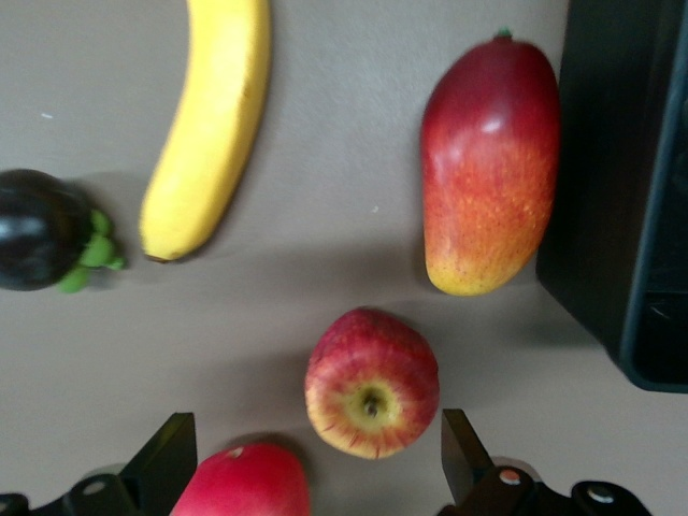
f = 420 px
If this photo were cut into a left photo and a right photo, which one, left or right, would the banana mostly fit into?
Options: left | right
Answer: left
If the banana were shoved to the right across the picture, would it head toward the edge or the middle?
Options: the edge | the middle
Answer: the middle
Scanning this photo from top to bottom, which of the apple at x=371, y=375 or the banana do you reach last?
Options: the apple | the banana
Answer: the apple
